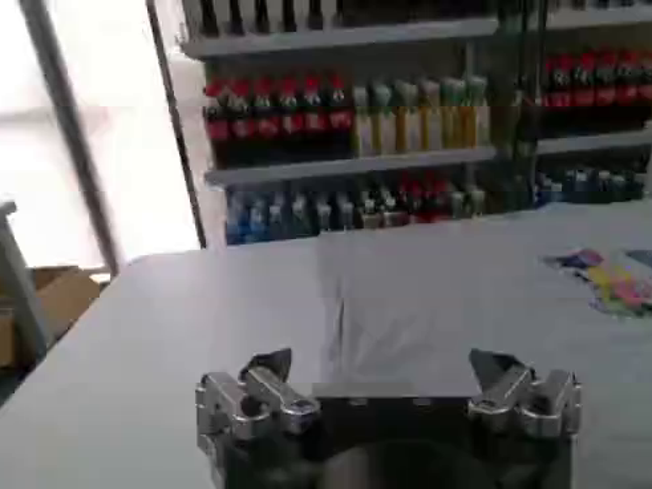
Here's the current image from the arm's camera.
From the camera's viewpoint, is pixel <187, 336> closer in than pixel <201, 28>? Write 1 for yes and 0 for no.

1

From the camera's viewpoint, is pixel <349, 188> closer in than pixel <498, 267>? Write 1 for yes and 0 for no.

0

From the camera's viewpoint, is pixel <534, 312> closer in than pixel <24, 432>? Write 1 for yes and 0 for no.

0

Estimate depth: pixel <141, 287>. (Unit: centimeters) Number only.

53.4

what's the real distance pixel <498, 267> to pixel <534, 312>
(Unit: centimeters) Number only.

9.6

